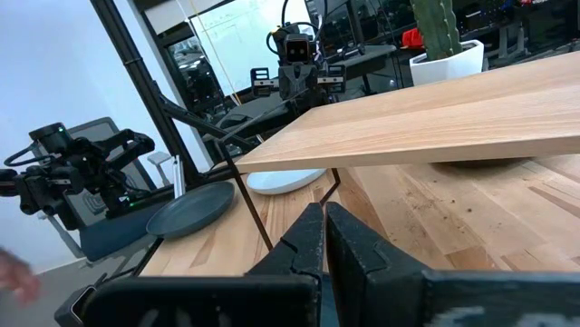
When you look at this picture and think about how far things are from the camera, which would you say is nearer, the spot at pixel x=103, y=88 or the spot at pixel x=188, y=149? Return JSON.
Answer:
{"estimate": "spot at pixel x=188, y=149"}
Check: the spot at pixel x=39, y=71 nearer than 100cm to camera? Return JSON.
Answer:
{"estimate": false}
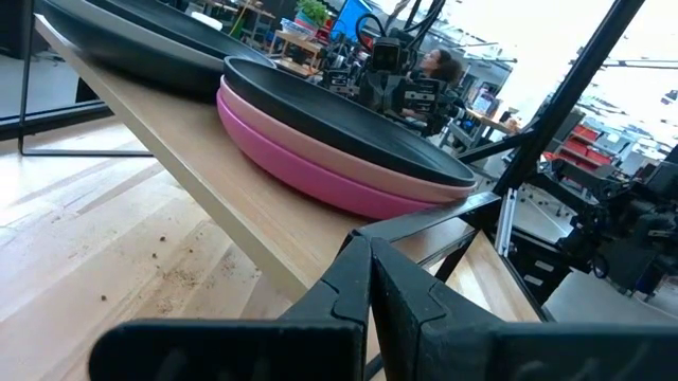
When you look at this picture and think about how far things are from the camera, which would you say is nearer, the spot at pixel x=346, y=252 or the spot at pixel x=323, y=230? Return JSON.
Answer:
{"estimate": "spot at pixel x=346, y=252"}
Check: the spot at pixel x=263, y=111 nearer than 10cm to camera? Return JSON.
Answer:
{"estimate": false}
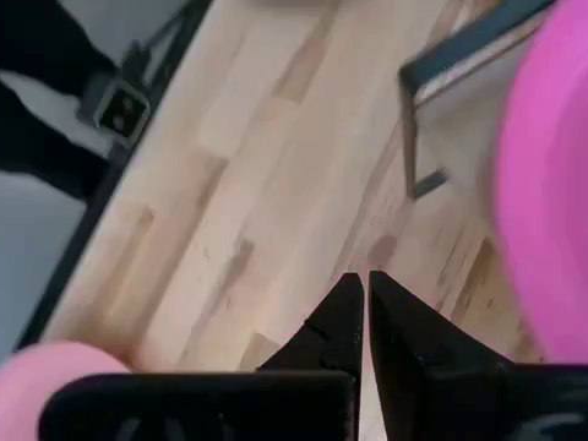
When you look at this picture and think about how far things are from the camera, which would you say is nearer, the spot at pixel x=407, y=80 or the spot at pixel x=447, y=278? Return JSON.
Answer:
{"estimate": "spot at pixel x=407, y=80"}
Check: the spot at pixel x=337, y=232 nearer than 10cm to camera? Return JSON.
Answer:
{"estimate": false}
